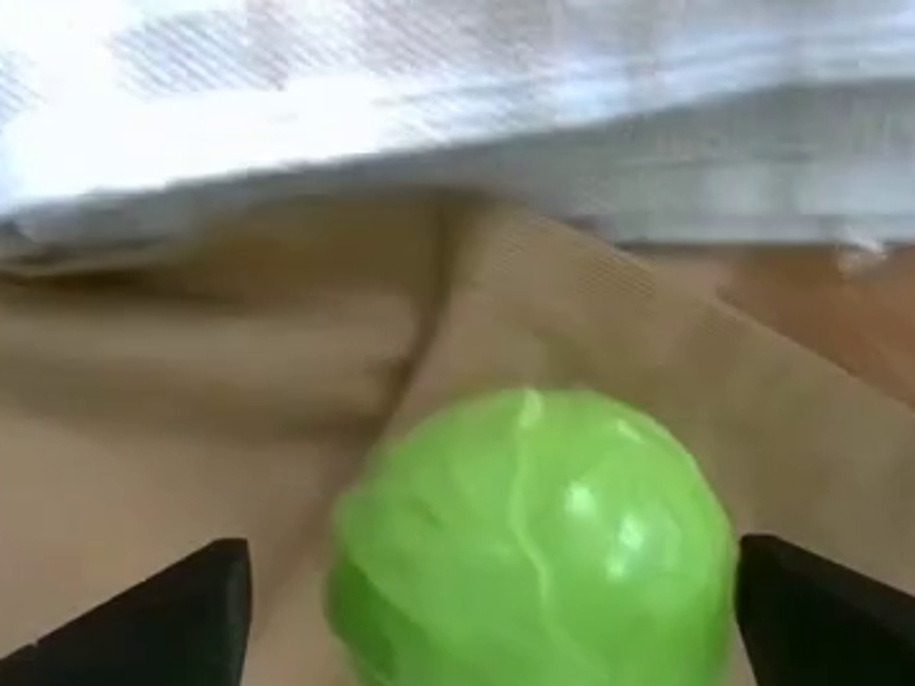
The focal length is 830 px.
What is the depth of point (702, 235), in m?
0.102
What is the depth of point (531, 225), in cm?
10.1
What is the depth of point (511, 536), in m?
0.085
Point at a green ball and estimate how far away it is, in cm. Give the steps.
Location: (531, 585)
Edge pixels: (335, 567), (729, 619)
Size in pixels = √((729 − 335)² + (619 − 567)²) = 397 px
Physical size ≈ 4.4 cm
Depth = focal length × physical size / size in pixels = 830 × 4.4 / 397 = 9.2 cm
